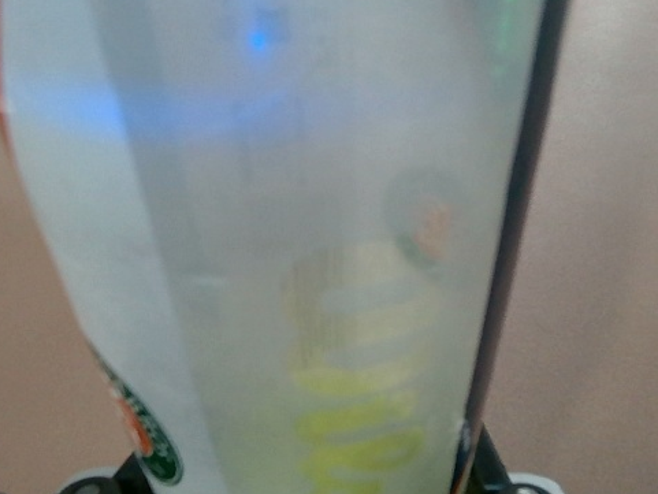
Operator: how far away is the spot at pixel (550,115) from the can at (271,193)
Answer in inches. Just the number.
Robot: 16.5
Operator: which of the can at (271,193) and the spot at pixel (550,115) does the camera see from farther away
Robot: spot at pixel (550,115)
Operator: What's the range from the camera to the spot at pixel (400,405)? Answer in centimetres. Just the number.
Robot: 8.4
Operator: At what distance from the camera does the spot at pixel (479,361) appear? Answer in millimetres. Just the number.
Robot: 121
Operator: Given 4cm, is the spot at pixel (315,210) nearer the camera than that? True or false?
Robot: false
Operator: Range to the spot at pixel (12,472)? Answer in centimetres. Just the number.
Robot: 21.2
